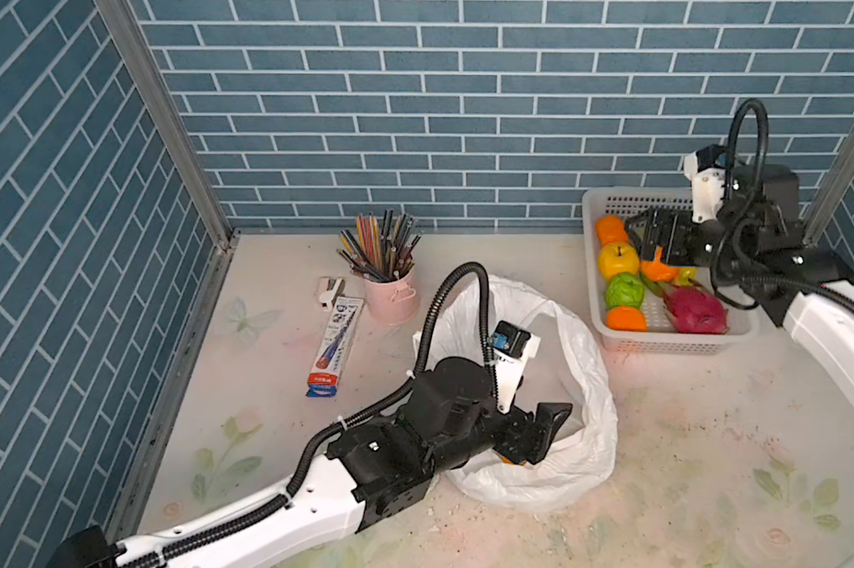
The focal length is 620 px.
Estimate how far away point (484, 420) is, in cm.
64.9
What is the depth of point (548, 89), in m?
1.020
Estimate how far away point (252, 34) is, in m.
0.952
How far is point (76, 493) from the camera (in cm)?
84.0
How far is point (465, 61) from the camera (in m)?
0.989
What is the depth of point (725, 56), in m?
0.982
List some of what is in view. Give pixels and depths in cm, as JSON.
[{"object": "green fruit", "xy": [625, 289], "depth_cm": 106.1}, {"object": "pink dragon fruit", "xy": [692, 310], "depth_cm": 102.2}, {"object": "coloured pencils bundle", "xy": [369, 245], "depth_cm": 103.0}]
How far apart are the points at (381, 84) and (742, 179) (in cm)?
62.7
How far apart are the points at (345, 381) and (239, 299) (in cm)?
27.8
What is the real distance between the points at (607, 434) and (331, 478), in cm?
44.6
